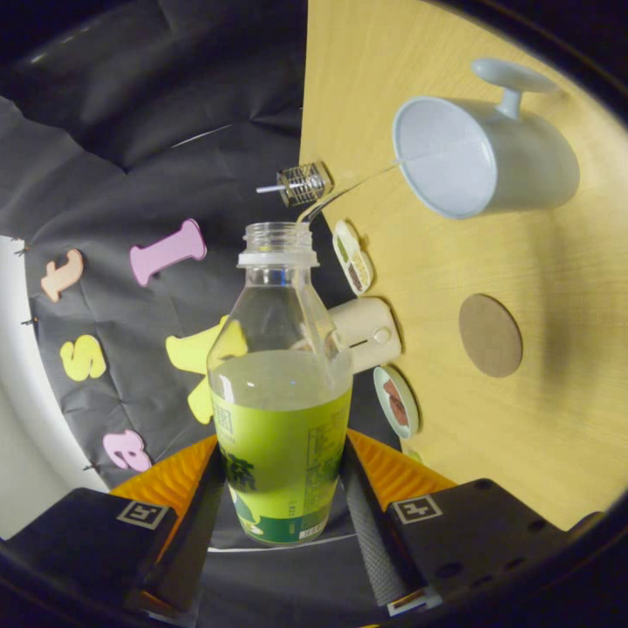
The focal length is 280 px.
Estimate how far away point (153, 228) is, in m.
0.85
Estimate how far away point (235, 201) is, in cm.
82.1
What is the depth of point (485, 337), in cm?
27.9
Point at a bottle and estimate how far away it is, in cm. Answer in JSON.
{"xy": [277, 360], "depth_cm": 9.6}
